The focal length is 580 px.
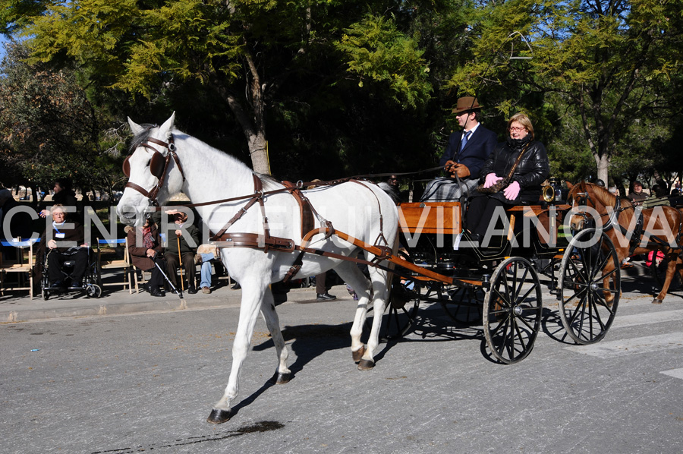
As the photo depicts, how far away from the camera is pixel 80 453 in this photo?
3.98 metres

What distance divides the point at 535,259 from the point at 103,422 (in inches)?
191

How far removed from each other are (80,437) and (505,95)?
16324 mm

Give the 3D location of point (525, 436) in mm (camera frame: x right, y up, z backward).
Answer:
(1322, -1507, -4176)

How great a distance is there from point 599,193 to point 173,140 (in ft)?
22.7

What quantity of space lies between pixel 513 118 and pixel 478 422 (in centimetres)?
374

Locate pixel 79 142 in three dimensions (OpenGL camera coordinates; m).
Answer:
(-13.83, 4.46, -30.66)

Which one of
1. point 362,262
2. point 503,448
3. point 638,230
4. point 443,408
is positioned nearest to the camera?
point 503,448

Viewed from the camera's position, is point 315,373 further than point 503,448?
Yes

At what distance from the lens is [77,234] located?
1124cm

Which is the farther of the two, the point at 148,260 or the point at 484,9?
the point at 484,9

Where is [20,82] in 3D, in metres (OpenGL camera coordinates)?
(-15.74, 7.08, -28.47)

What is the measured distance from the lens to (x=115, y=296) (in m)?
11.3

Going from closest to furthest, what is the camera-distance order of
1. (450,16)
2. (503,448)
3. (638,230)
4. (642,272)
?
(503,448) < (638,230) < (642,272) < (450,16)

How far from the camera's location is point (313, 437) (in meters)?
4.20

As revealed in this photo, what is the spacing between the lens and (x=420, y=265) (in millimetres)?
7043

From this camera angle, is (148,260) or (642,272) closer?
(148,260)

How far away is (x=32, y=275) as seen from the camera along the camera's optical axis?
11.0 metres

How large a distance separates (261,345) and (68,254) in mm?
5956

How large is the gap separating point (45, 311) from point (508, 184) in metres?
7.64

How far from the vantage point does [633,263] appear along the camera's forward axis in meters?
14.5

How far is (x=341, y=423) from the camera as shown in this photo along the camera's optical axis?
4.46m

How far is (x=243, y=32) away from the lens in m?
11.9
